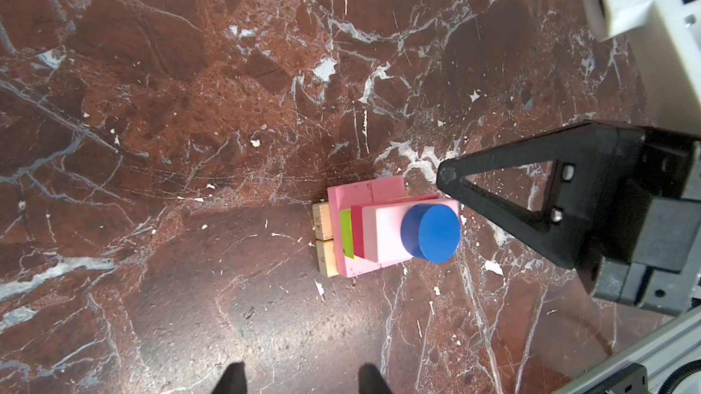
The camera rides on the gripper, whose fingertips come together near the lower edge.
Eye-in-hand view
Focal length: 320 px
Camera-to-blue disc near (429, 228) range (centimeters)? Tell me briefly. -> Estimated at 17 centimetres.
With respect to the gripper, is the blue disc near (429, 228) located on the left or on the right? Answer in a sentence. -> I'd say right.
